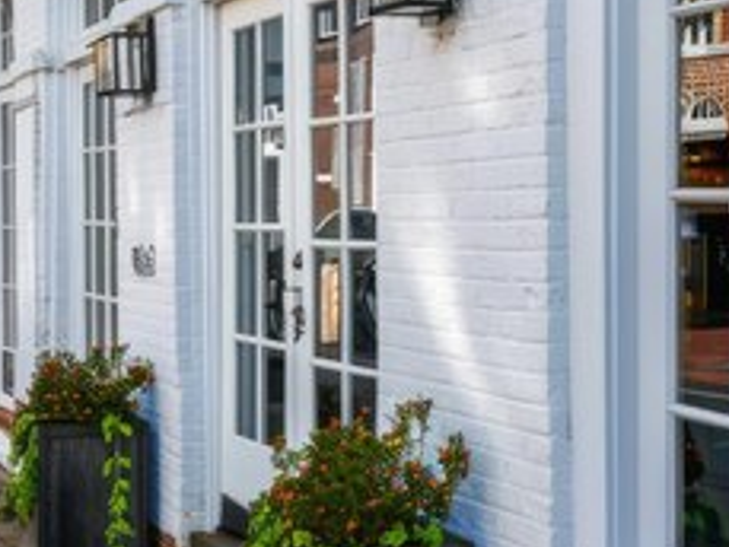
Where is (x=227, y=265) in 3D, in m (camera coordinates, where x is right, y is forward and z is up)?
(-0.52, 5.25, 0.03)

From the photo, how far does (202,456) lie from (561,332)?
241 centimetres

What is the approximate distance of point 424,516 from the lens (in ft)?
11.3

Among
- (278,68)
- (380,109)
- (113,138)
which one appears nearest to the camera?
(380,109)

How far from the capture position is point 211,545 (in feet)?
17.0

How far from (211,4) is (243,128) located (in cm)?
53

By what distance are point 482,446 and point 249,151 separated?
198 centimetres

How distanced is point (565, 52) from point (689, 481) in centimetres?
101

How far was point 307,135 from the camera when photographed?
183 inches

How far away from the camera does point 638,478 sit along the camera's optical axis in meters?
3.19

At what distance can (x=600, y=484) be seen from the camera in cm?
319

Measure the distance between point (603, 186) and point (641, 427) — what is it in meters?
0.56

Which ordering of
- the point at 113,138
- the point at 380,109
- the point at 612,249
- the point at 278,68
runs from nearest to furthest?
the point at 612,249 → the point at 380,109 → the point at 278,68 → the point at 113,138

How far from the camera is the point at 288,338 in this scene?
15.7ft

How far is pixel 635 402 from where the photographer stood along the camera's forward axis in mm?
3184

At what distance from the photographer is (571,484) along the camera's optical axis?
3.26 metres

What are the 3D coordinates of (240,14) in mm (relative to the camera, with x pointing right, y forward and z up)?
(-460, 5128, 960)

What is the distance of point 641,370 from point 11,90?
5732mm

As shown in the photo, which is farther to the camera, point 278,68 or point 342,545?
point 278,68

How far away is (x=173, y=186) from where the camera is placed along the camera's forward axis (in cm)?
535

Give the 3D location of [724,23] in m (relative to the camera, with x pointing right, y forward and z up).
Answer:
(0.76, 2.95, 0.53)

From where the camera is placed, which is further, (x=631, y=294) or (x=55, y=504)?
(x=55, y=504)

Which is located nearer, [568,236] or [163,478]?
[568,236]
